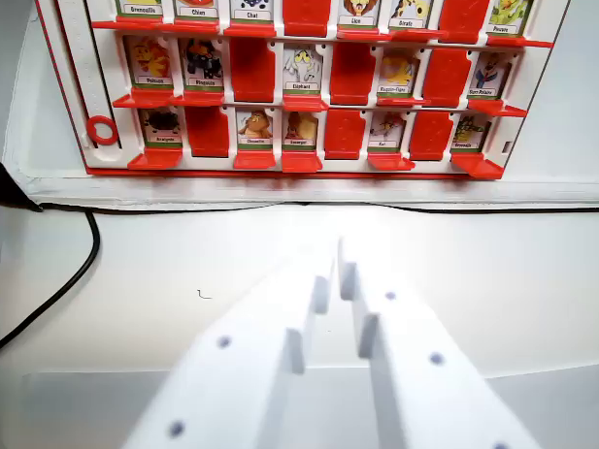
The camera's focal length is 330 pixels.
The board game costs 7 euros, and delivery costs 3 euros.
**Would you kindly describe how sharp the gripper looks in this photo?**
Blurry and out of focus

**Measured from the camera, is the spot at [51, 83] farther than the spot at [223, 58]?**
Yes

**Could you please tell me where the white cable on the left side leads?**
The cable on the left is actually black, and it runs out of view at the left edge.

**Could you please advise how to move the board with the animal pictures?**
Keep it level and support both sides

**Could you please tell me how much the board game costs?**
7 euros

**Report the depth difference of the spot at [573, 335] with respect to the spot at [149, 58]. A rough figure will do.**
4 cm

